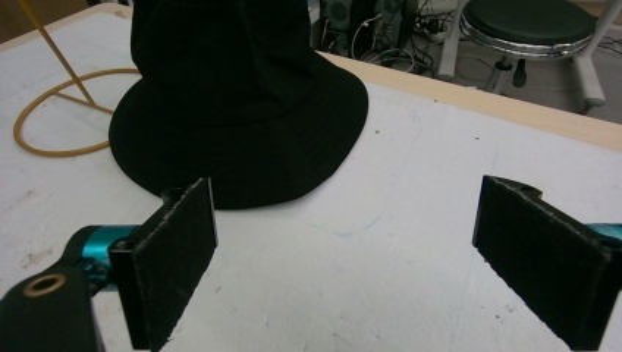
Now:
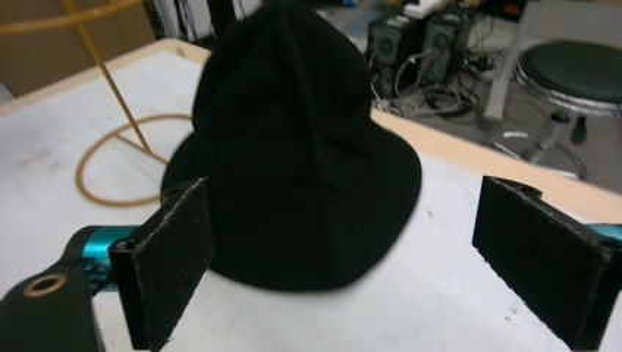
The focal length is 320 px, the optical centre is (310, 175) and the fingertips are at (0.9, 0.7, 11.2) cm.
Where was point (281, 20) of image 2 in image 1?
out of view
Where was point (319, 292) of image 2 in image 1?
[274, 205]
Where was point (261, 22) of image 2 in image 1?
out of view
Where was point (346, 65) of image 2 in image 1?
out of view
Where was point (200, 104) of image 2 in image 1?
[136, 34]
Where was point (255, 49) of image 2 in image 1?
out of view
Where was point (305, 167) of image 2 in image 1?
[249, 83]
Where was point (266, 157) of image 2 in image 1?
[209, 77]
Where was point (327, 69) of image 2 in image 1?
out of view
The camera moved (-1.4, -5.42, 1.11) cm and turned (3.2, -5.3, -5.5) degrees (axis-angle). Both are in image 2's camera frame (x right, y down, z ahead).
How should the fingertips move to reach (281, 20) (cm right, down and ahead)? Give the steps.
In image 1: out of view, so can't triangulate
Estimated depth ~ 21.8 cm
Right of the camera = (x - centre x) * depth / focal length = (281 - 310) * 21.8 / 320 = -2.0 cm
Down from the camera = (y - centre y) * depth / focal length = (20 - 175) * 21.8 / 320 = -10.6 cm
From the fingertips = (right, down, depth) - fingertips = (-2.0, -10.6, 21.8) - (0.9, 0.7, 11.2) = (-2.9, -11.3, 10.6) cm
Would the fingertips close on that exact spot? no
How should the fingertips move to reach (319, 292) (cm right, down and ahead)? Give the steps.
In image 1: (274, 205)
Lens distortion: small
Without the rotation = (274, 205) rotated by (-3.2, 5.3, 5.5) degrees = (300, 221)
Parallax in y = 221 - 292 = -71 px
Pixels from centre = 221 - 175 = 46 px
Depth = (focal length * move down - pixels from centre * move ahead) / parallax = (320 * (-5.42) - 46 * 1.11) / (-71) = (-1734.4 - 51.06) / (-71) = -1785.46 / (-71) = 25.1 cm
Right of the camera = (x - centre x) * depth / focal length = (319 - 310) * 25.1 / 320 = 0.7 cm
Down from the camera = (y - centre y) * depth / focal length = (292 - 175) * 25.1 / 320 = 9.2 cm
From the fingertips = (right, down, depth) - fingertips = (0.7, 9.2, 25.1) - (0.9, 0.7, 11.2) = (-0.2, 8.5, 13.9) cm
Would the fingertips close on that exact spot? no
